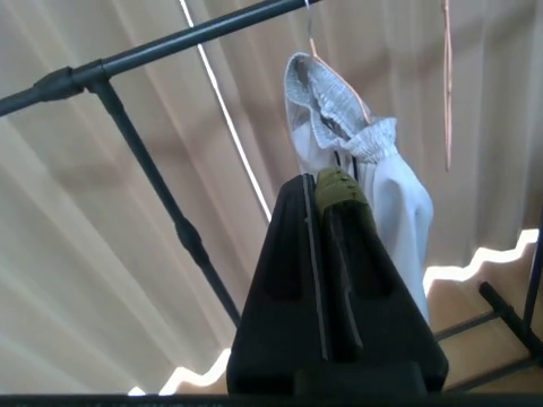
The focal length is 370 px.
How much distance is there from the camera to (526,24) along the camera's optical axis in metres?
0.74

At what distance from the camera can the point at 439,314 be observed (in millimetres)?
1155

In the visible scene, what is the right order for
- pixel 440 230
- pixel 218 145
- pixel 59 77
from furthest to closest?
pixel 440 230 > pixel 218 145 > pixel 59 77

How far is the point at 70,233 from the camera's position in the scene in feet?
2.60

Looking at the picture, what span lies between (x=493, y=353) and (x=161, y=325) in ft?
3.14

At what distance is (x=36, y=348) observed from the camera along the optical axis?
0.96 metres

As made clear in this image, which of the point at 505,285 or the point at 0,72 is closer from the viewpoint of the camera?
the point at 0,72

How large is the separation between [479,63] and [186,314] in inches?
37.23

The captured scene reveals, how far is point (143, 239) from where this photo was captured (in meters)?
0.84

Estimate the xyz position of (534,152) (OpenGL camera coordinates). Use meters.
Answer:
(0.707, 0.139, -0.945)

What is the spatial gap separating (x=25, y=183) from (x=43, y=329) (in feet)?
1.41

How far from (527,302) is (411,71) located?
2.289 feet

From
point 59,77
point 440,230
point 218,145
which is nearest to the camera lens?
point 59,77

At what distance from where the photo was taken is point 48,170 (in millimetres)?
707

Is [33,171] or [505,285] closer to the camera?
[33,171]

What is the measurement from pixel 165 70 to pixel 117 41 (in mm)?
87

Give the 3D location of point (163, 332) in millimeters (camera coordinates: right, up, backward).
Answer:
(-300, -361, -1031)

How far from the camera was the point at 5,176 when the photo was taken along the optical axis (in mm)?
696

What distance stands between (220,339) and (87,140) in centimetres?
69.5

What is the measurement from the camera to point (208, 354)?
1.13m

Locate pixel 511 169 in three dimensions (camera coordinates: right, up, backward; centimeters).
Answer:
(65.7, 9.5, -96.5)

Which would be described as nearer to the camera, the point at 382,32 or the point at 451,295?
the point at 382,32

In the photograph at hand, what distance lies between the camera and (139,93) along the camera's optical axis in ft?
2.19
